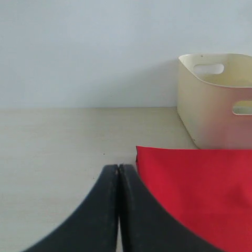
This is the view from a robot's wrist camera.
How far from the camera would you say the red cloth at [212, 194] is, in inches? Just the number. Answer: 15.7
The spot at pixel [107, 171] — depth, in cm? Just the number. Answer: 10.6
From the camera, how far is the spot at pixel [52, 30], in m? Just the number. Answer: 0.597
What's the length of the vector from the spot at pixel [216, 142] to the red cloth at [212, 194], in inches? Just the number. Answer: 5.1
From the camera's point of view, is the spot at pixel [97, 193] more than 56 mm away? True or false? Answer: True.
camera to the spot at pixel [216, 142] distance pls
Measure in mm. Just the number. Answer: 498
